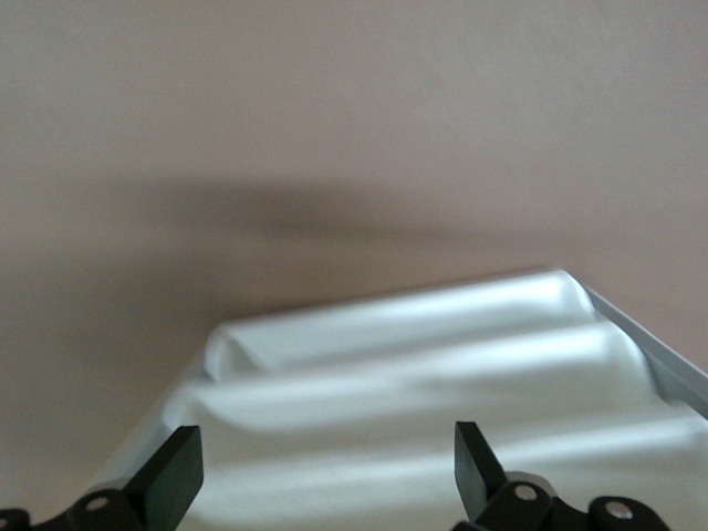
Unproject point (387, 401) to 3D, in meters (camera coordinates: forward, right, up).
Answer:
(0.240, 0.017, -0.073)

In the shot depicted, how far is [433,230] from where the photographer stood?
0.30m

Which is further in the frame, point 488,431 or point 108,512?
point 488,431

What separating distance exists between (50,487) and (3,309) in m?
0.18

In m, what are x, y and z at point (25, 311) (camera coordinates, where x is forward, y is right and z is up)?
(0.332, -0.259, -0.032)

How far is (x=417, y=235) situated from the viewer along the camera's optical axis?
0.979 ft

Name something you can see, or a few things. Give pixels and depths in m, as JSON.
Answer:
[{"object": "ridged drawer fronts", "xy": [419, 377], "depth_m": 0.234}]

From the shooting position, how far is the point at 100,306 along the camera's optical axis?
328mm

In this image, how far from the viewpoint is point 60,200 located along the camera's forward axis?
30.2 centimetres

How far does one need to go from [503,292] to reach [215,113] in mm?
224

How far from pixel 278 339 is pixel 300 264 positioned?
5.6 centimetres

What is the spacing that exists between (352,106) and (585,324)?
0.616ft

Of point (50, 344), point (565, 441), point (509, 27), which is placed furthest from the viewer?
point (50, 344)

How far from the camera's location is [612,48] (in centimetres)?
25.6

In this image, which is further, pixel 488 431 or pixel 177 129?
pixel 177 129

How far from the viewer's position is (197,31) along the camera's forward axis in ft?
0.86

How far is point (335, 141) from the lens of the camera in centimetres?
28.1

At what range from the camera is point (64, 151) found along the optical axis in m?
0.29
